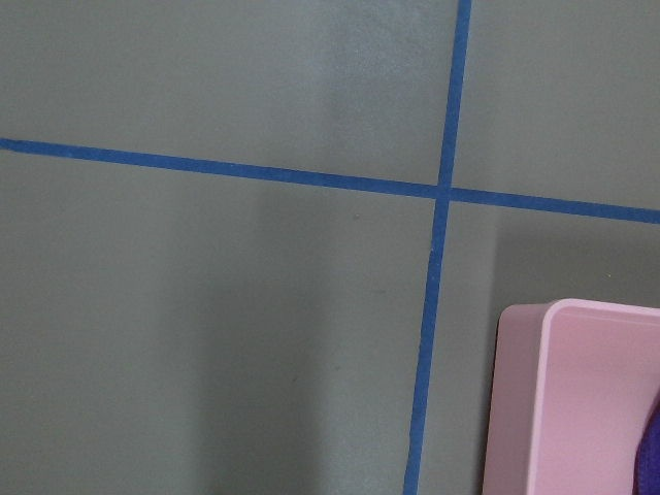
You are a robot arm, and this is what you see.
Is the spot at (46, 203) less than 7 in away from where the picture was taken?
No.

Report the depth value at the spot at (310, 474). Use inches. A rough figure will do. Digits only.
14

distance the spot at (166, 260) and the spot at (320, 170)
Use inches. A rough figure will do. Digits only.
5

